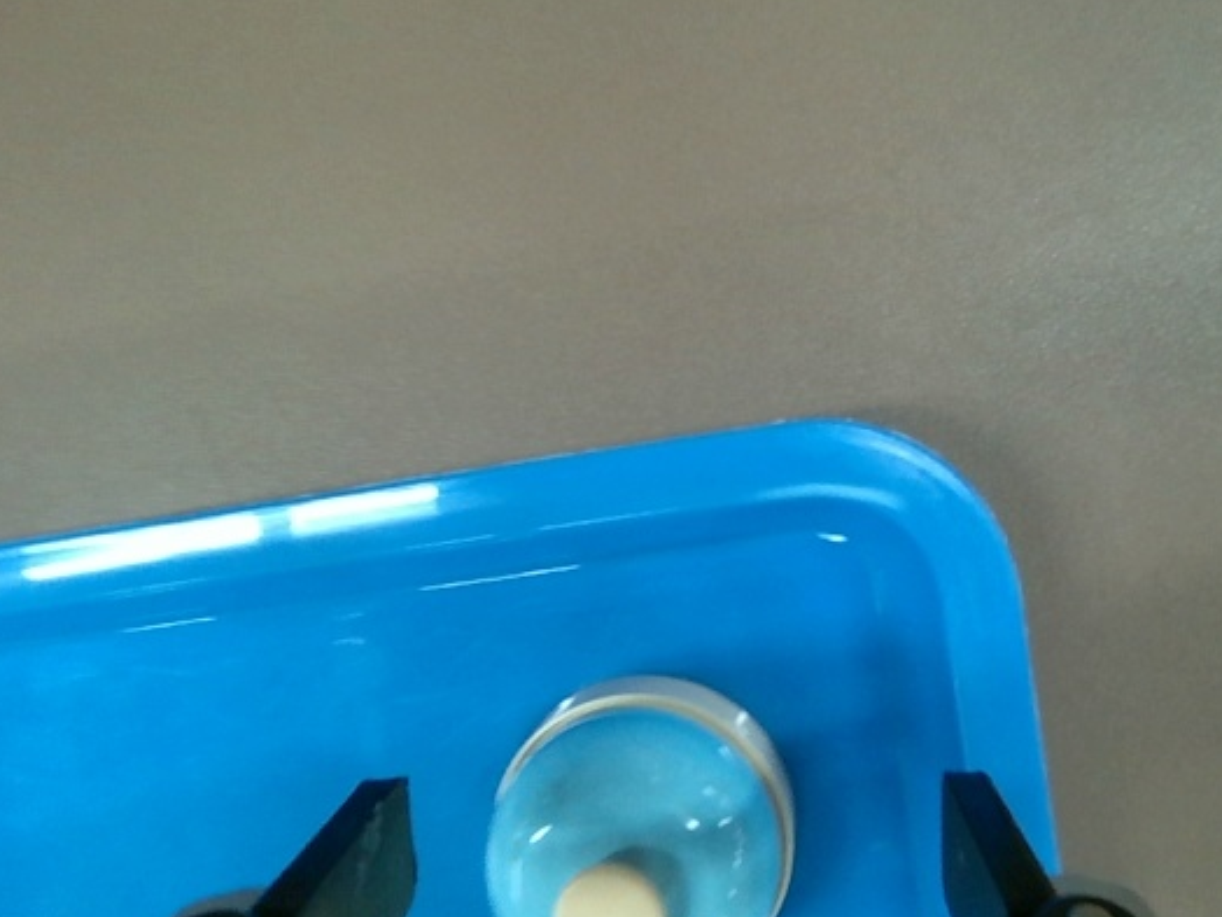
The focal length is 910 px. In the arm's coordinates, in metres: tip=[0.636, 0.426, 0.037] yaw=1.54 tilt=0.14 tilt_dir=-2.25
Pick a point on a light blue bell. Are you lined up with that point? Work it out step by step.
Light blue bell: pixel (642, 876)
Where the gripper would land: (680, 780)
Error right in the picture ≈ -0.005 m
Error up in the picture ≈ -0.013 m
Picture right, in the arm's axes = (cos(yaw), sin(yaw)) = (cos(1.54), sin(1.54)) = (0.031, 1.000)
Picture up, in the arm's axes = (-sin(yaw), cos(yaw)) = (-1.000, 0.031)
Move = error right · picture right + error up · picture up = -0.005 · (0.031, 1.000) + (-0.013) · (-1.000, 0.031) = (0.013, -0.005) m
Goal = tip + move = (0.636, 0.426) + (0.013, -0.005) = (0.649, 0.421) m
Distance to move = √(0.013² + (-0.005)²) = 0.014 m
Lined up (within 0.02 m)? 0.014 < 0.02, so yes
